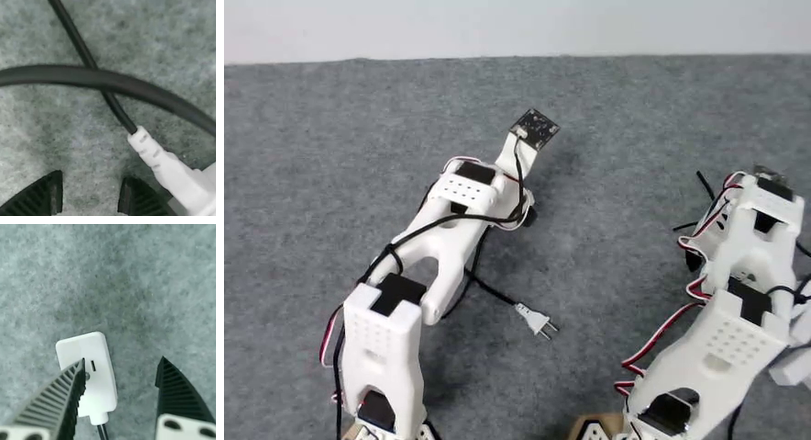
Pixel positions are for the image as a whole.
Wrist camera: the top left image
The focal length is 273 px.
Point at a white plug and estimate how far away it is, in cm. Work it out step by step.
Pixel: (159, 166)
Edges: (132, 134), (211, 213)
Size in pixels = √((211 − 132)² + (213 − 134)²) = 112 px
Physical size ≈ 4.0 cm
Distance from the camera = focal length × physical size / size in pixels = 273 × 4.0 / 112 = 9.8 cm
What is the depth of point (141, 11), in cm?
9.0
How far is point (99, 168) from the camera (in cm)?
12.3
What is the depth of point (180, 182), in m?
0.101
